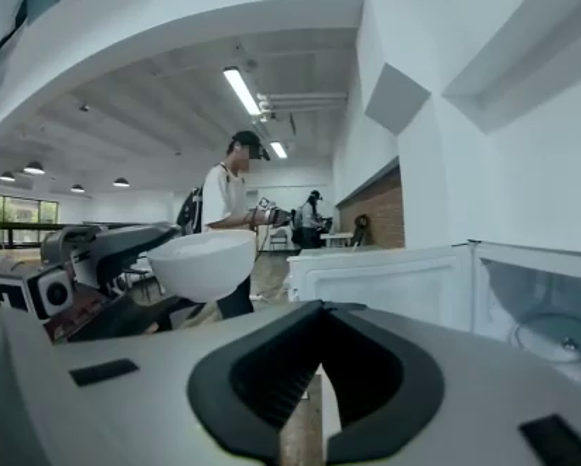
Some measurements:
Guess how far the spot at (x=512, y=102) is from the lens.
It's 32.4 cm away.
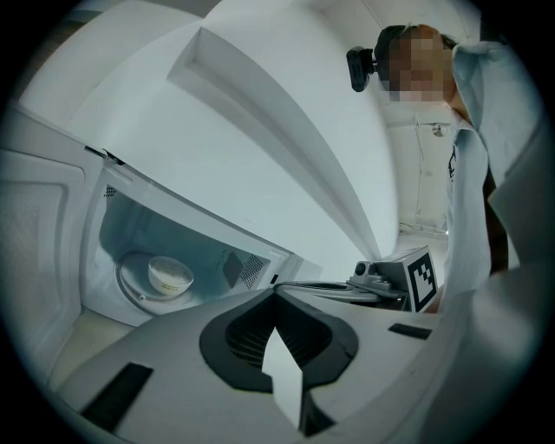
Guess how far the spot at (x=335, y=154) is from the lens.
It's 51.9 cm away.
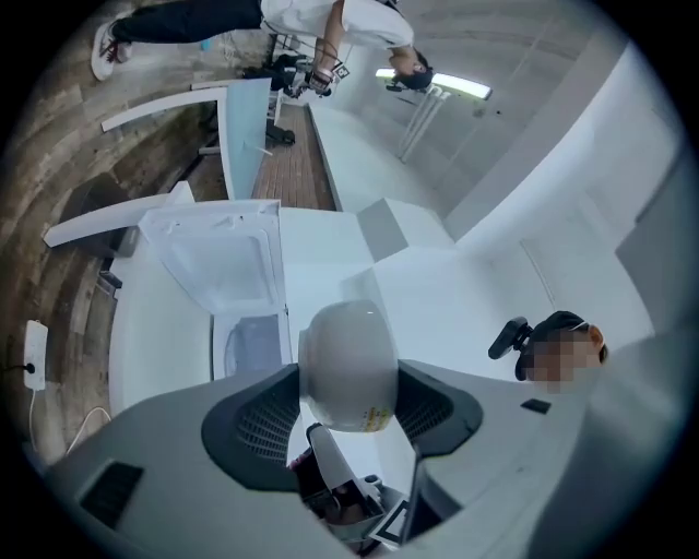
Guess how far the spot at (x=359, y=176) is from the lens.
It's 143.7 cm away.
